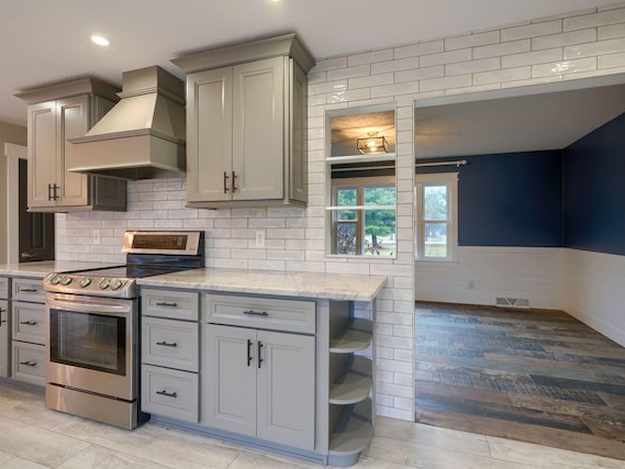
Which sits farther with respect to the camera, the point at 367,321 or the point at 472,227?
the point at 472,227

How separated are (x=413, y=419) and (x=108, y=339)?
2.01m

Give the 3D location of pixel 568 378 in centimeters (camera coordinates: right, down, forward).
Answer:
(215, 121, 269)

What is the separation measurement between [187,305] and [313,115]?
1.52 metres

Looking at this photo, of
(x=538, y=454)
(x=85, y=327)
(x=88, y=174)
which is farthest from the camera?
(x=88, y=174)

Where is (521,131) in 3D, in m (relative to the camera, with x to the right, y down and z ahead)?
(2.65, -1.31, 4.08)

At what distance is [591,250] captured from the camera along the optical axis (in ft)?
13.4

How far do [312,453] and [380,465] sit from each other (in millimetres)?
365

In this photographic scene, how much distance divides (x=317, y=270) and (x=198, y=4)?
1733mm

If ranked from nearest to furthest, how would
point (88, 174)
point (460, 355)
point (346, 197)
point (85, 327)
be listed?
1. point (85, 327)
2. point (88, 174)
3. point (460, 355)
4. point (346, 197)

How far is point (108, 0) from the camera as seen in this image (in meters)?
1.78

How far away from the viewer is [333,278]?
81.3 inches

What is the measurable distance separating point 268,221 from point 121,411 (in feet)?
4.99

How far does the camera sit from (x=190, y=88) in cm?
231

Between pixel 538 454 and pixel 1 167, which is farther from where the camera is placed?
pixel 1 167

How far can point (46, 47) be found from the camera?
88.2 inches

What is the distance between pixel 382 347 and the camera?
2192 mm

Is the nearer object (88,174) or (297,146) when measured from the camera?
(297,146)

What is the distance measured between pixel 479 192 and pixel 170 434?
17.1 feet

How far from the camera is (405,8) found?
179 cm

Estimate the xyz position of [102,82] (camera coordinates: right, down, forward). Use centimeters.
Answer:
(-171, -124, 273)

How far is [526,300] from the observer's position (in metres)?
5.00

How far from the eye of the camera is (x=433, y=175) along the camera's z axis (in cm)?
539
